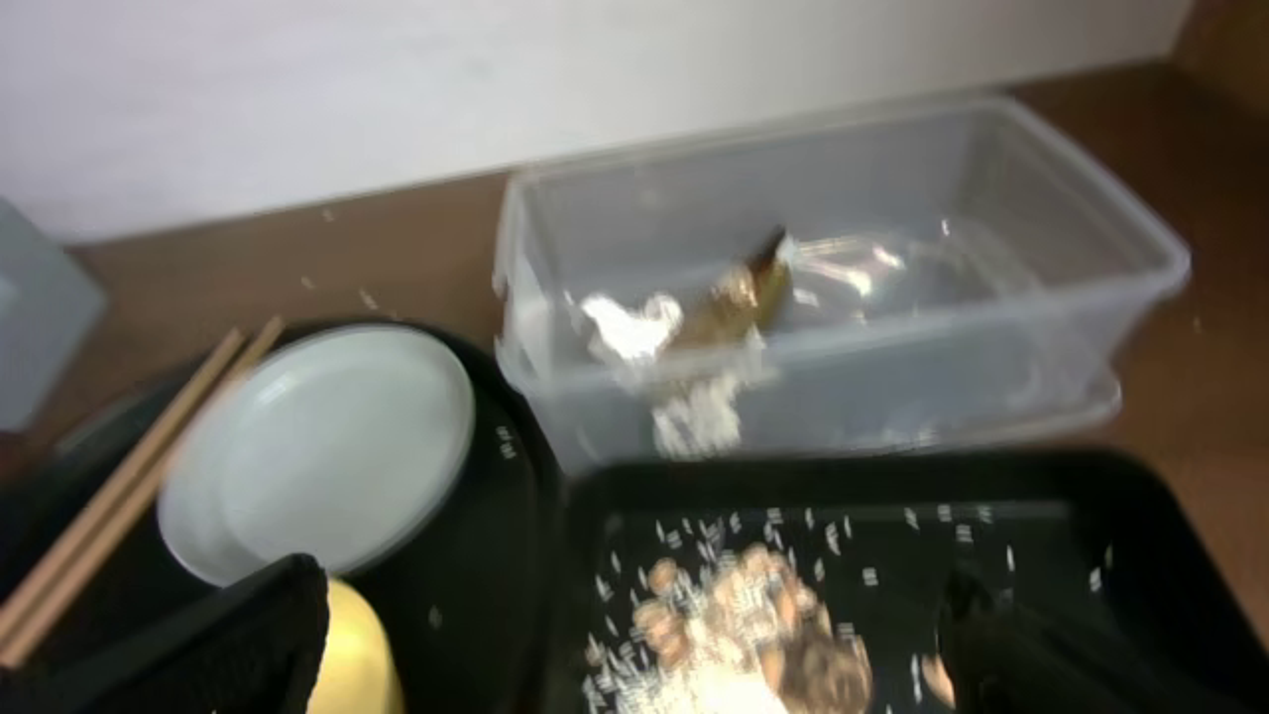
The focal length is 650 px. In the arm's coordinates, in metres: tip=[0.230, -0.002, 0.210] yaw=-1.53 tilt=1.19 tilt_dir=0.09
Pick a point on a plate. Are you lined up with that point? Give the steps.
Plate: at (320, 457)
Spot straight below the gripper: below the image
Gap right in the image ~ -0.218 m
Gap up in the image ~ 0.182 m
Image right, in the arm's axes = (cos(yaw), sin(yaw)) = (cos(-1.53), sin(-1.53)) = (0.041, -0.999)
Image up, in the arm's axes = (-sin(yaw), cos(yaw)) = (0.999, 0.041)
Move = gap right * image right + gap up * image up = -0.218 * (0.041, -0.999) + 0.182 * (0.999, 0.041) = (0.173, 0.225) m
New position = tip + move = (0.230, -0.002) + (0.173, 0.225) = (0.403, 0.223) m
Distance to move = sqrt(0.173**2 + 0.225**2) = 0.284 m
Lined up (within 0.02 m)? 0.284 >= 0.02, so no
